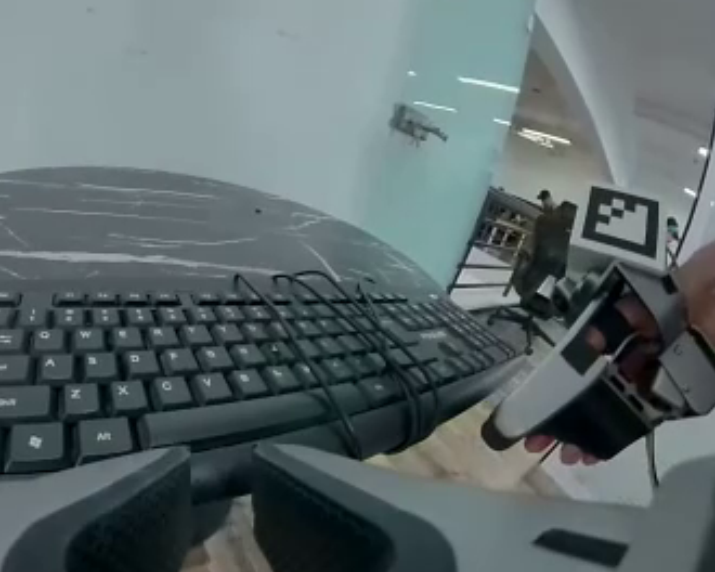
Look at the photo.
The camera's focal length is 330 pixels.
From the viewpoint of this photo, the spot at pixel (196, 330) is 17.8 cm away.
Of the two, the spot at pixel (59, 61) and the spot at pixel (356, 219), the one nearest the camera is the spot at pixel (59, 61).
The picture puts the spot at pixel (486, 102) at a depth of 143.1 cm.
Looking through the camera, the spot at pixel (414, 20) is about 101.1 cm away.
From where the picture was taken, the spot at pixel (306, 128) is about 92.7 cm away.
Along the camera's viewing axis, the spot at pixel (152, 562) is 6.3 cm out.
